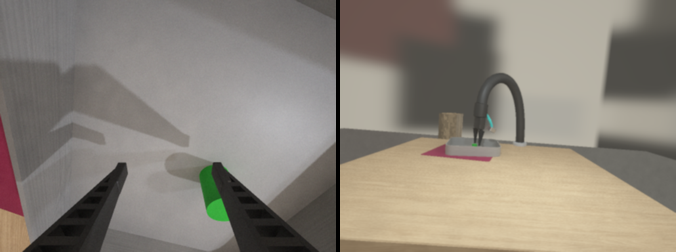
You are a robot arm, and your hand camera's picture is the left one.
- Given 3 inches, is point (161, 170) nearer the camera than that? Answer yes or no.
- No.
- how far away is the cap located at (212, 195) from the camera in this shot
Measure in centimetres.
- It's 9.4 centimetres away.
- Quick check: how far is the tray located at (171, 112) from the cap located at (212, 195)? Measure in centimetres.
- Just about 6.6 centimetres.
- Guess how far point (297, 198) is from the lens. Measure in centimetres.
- 13.2 centimetres.
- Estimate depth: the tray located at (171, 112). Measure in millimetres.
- It's 98 millimetres away.
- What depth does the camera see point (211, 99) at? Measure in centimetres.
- That's 9.3 centimetres.
